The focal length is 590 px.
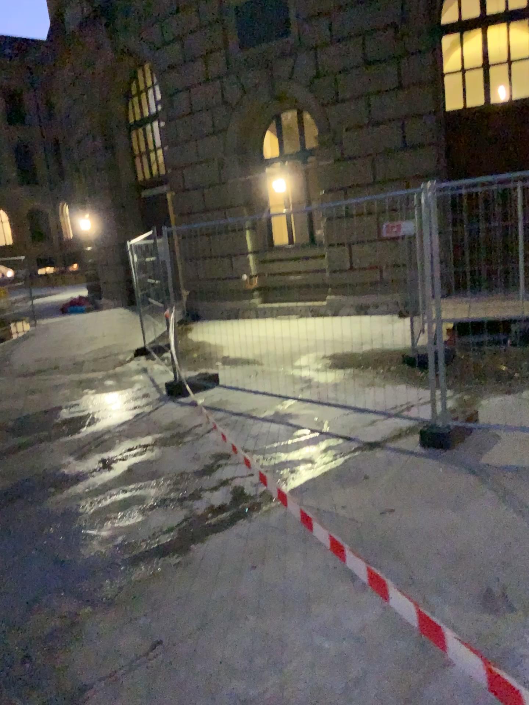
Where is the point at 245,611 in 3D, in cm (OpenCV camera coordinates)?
(-8, 121, 266)

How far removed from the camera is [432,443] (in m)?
4.36

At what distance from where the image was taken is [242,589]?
283 cm

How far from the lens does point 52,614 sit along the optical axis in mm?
2762

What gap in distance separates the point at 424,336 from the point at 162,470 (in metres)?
2.26

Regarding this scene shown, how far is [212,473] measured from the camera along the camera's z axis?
4.29m

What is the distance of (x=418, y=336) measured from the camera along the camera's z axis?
15.3ft

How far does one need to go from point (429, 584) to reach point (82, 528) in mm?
2092

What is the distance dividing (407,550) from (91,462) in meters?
2.73

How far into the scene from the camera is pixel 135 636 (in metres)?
2.56

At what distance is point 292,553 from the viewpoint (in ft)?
10.2

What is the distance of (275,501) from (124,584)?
1143 mm

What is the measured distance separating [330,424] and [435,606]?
248 cm

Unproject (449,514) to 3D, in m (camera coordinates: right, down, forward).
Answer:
(1.06, 0.97, 3.33)

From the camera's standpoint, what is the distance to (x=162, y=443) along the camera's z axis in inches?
196

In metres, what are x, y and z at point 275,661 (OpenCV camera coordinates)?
(0.05, 1.26, 2.34)

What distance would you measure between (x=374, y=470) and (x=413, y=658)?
6.00 ft

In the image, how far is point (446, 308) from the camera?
14.3 feet
